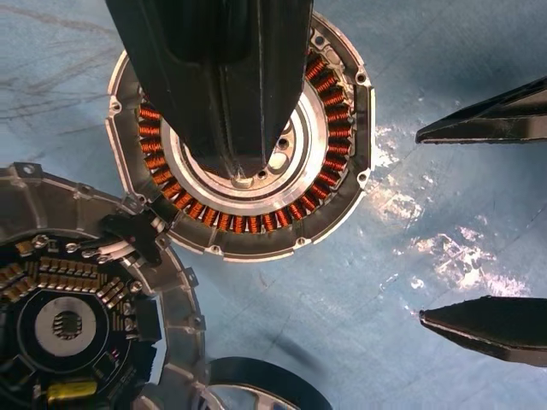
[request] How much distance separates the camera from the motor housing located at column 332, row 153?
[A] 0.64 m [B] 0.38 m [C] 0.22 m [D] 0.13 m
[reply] D
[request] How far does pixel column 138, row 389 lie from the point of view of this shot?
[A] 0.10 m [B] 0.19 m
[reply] A
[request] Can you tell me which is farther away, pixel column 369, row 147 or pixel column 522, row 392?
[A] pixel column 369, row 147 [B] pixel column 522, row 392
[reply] B
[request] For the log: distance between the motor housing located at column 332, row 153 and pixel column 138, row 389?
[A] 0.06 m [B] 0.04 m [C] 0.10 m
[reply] C
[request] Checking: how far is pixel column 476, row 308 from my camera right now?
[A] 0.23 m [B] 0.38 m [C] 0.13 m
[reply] C
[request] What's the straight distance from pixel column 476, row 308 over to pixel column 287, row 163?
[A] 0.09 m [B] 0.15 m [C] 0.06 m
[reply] A
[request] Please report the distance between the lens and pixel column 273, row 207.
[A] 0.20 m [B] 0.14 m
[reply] B
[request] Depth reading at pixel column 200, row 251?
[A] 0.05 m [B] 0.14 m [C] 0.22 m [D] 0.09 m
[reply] B
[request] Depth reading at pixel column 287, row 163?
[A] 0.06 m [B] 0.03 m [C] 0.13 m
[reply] C
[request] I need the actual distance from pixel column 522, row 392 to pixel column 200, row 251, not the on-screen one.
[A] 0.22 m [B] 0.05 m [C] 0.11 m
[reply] A
